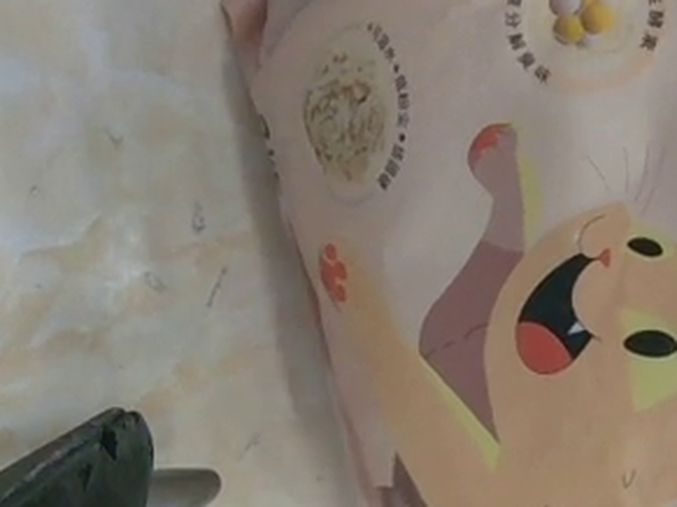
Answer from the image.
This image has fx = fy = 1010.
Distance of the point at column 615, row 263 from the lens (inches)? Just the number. 9.4
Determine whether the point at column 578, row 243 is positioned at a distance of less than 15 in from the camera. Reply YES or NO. YES.
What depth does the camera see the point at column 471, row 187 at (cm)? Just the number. 26.3
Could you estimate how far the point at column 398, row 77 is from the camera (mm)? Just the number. 277
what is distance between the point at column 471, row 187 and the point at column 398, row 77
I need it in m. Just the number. 0.038
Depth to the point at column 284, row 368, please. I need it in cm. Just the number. 36.3
